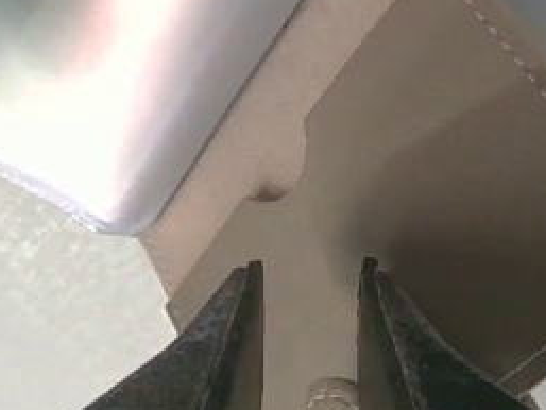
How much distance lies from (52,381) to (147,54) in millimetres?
125

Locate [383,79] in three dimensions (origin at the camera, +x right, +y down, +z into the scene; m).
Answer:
(0.018, -0.020, 0.143)

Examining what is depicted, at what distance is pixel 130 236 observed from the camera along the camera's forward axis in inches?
7.72

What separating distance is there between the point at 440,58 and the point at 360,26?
17 mm

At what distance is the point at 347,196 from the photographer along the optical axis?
15.4cm

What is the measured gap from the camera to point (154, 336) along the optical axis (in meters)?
0.226

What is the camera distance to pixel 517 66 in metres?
0.126

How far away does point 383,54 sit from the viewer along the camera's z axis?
143mm

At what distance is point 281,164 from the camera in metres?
0.164

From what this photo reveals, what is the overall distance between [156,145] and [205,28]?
0.095 ft

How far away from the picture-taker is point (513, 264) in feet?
0.434

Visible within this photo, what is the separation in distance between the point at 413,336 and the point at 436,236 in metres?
0.035

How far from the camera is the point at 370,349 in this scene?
0.405 feet

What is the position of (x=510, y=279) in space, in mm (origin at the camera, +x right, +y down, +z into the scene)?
(35, 11, 133)

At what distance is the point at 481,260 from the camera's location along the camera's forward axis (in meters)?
0.136

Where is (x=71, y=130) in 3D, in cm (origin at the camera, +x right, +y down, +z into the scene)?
(-3.8, -1.4, 17.6)
